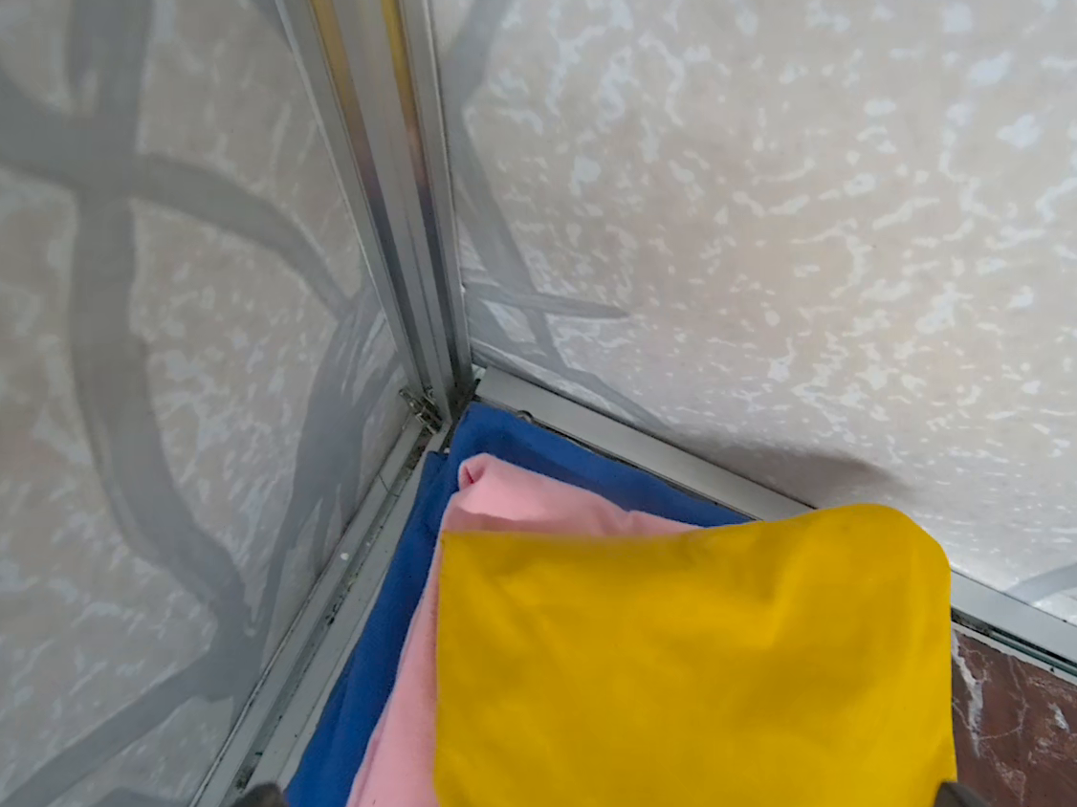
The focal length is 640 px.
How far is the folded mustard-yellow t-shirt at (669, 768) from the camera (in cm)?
28.5
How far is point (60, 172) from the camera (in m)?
0.16
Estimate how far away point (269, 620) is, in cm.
35.7
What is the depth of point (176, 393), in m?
0.23
